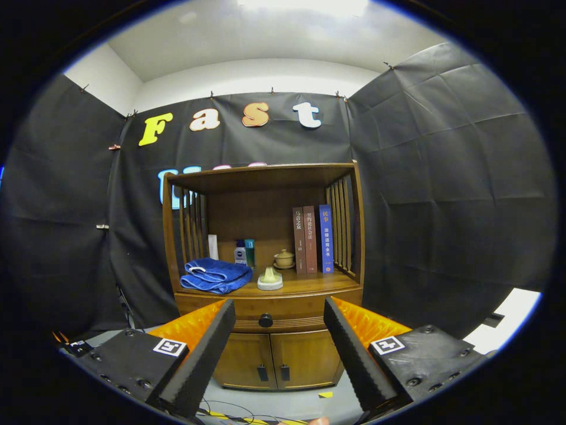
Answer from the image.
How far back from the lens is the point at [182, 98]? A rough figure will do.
126 centimetres
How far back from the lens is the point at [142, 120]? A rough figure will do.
114 centimetres
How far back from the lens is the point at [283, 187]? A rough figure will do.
78 centimetres
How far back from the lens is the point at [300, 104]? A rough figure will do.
133 centimetres
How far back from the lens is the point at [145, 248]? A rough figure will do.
107 centimetres
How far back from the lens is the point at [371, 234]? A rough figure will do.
114 centimetres
